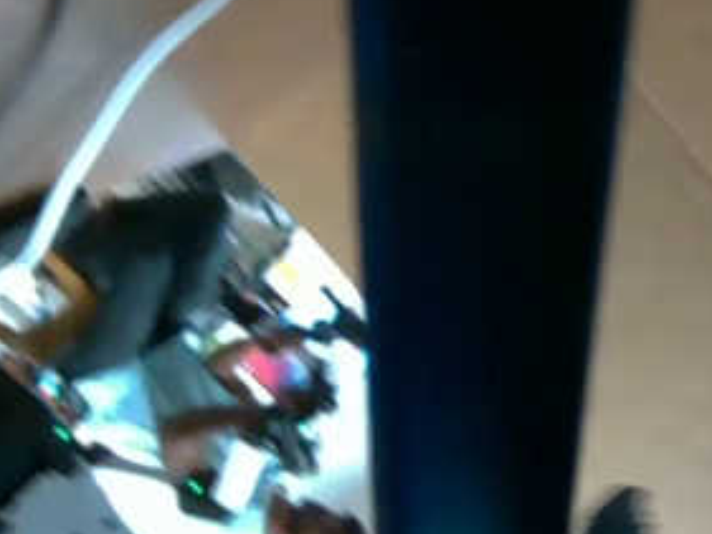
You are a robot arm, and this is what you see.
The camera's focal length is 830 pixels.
- farther object (the spot at (163, 115) | the spot at (690, 153)): spot at (690, 153)
- farther object (the spot at (312, 196) | the spot at (69, 120)): spot at (312, 196)
- farther object (the spot at (685, 335) | the spot at (6, 256)): spot at (685, 335)
- Euclidean distance the spot at (69, 120) to the spot at (312, 196) (centimetres): 45.9
- camera depth of the spot at (292, 175) (centimetres): 101.4
